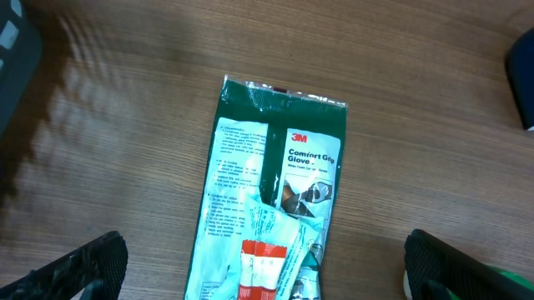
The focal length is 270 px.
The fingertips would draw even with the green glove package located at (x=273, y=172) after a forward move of 160 millimetres.
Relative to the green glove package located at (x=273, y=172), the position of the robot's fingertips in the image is lower.
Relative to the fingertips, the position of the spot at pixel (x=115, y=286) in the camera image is lower.
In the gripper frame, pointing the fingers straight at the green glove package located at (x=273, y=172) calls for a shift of 5 millimetres right and 64 millimetres down.
